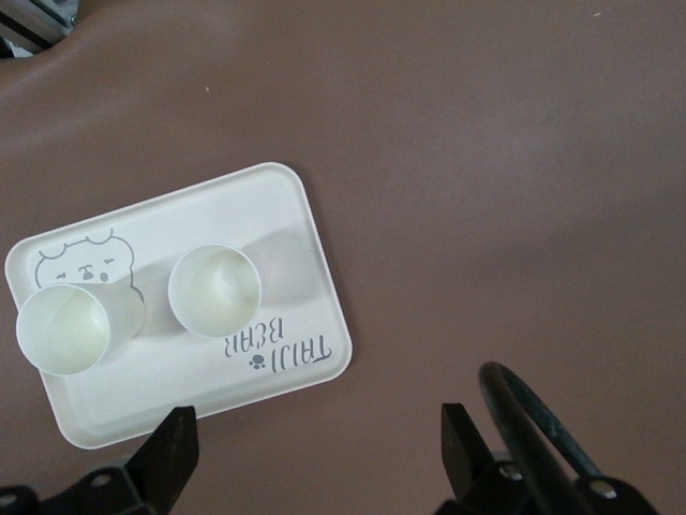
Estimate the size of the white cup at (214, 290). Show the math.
Actual span ~ 8.6 cm
Opposite edges: (214, 244), (214, 337)
Span in pixels = 337 - 244 = 93 px
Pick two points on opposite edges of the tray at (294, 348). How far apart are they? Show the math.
Actual span ~ 22.1 cm
Opposite edges: (145, 202), (211, 413)
Span in pixels = sqrt((211 - 145)**2 + (413 - 202)**2) = 221 px
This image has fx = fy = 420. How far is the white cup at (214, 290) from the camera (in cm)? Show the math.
Distance = focal length * actual span / span in pixels = 420 * 8.6 / 93 = 38.8 cm
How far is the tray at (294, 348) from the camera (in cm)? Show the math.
Distance = focal length * actual span / span in pixels = 420 * 22.1 / 221 = 42.0 cm
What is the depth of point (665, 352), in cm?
41.5
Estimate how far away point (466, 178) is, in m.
0.408
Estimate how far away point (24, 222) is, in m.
0.414
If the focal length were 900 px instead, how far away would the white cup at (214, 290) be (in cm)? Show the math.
Distance = focal length * actual span / span in pixels = 900 * 8.6 / 93 = 83.2 cm
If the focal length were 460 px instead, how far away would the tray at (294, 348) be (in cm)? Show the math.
Distance = focal length * actual span / span in pixels = 460 * 22.1 / 221 = 46.0 cm
